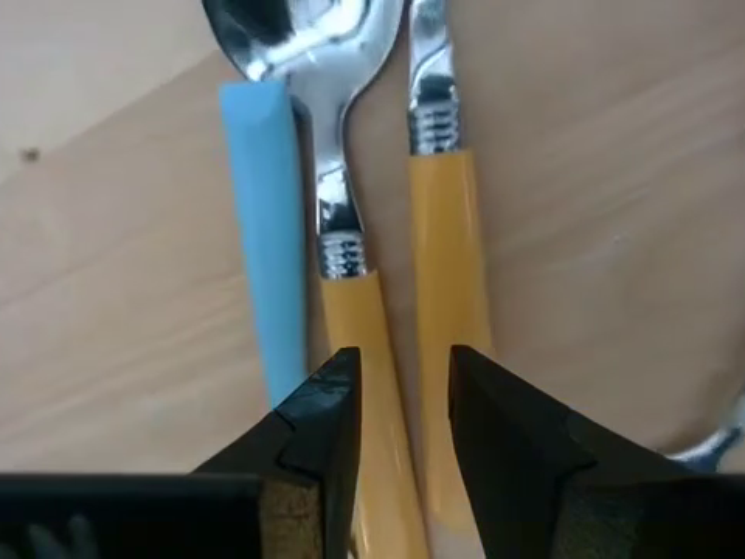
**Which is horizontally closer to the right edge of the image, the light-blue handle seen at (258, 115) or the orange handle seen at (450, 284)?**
the orange handle

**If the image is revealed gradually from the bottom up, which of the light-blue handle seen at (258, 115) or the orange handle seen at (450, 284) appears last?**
the light-blue handle

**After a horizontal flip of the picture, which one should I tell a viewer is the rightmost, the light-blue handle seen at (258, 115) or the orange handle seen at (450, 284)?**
the light-blue handle

